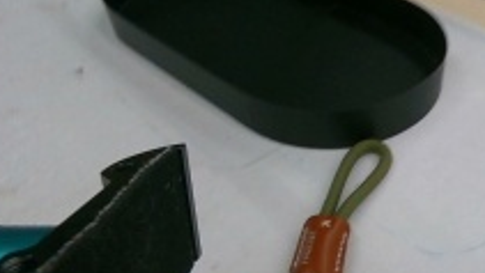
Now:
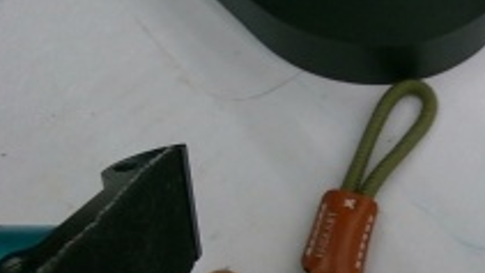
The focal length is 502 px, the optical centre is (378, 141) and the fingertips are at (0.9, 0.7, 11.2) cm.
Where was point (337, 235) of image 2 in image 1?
[318, 247]
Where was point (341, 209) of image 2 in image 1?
[320, 228]
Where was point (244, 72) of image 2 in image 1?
[235, 150]
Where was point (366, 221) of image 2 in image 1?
[341, 236]
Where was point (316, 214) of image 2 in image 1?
[299, 237]
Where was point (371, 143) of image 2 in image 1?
[341, 183]
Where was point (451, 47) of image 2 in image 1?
[398, 111]
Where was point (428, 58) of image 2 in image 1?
[381, 121]
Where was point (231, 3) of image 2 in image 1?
[223, 100]
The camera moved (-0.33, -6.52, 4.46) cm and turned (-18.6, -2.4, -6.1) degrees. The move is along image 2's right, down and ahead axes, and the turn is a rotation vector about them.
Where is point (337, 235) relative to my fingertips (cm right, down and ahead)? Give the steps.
Match in image 1: (318, 247)
Lens distortion: small
With the camera's turn undone = (318, 247) rotated by (18.6, 2.4, 6.1) degrees = (338, 77)
Parallax in y = 77 - 235 = -158 px
Pixels from centre = 77 - 141 = -64 px
Depth = (focal length · move down - pixels from centre · move ahead) / parallax = (502 · (-6.52) - (-64) · 4.46) / (-158) = (-3273.04 - (-285.44)) / (-158) = -2987.6 / (-158) = 18.9 cm
Right of the camera = (x - centre x) · depth / focal length = (337 - 378) · 18.9 / 502 = -1.5 cm
Down from the camera = (y - centre y) · depth / focal length = (235 - 141) · 18.9 / 502 = 3.5 cm
From the fingertips = (right, down, depth) - fingertips = (-1.5, 3.5, 18.9) - (0.9, 0.7, 11.2) = (-2.4, 2.8, 7.7) cm
Between the fingers? no
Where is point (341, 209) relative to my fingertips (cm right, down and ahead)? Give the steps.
Match in image 1: (320, 228)
Lens distortion: small
With the camera's turn undone = (320, 228) rotated by (18.6, 2.4, 6.1) degrees = (341, 58)
Parallax in y = 58 - 209 = -151 px
Pixels from centre = 58 - 141 = -83 px
Depth = (focal length · move down - pixels from centre · move ahead) / parallax = (502 · (-6.52) - (-83) · 4.46) / (-151) = (-3273.04 - (-370.18)) / (-151) = -2902.86 / (-151) = 19.2 cm
Right of the camera = (x - centre x) · depth / focal length = (341 - 378) · 19.2 / 502 = -1.4 cm
Down from the camera = (y - centre y) · depth / focal length = (209 - 141) · 19.2 / 502 = 2.6 cm
From the fingertips = (right, down, depth) - fingertips = (-1.4, 2.6, 19.2) - (0.9, 0.7, 11.2) = (-2.3, 1.9, 8.0) cm
Between the fingers? no
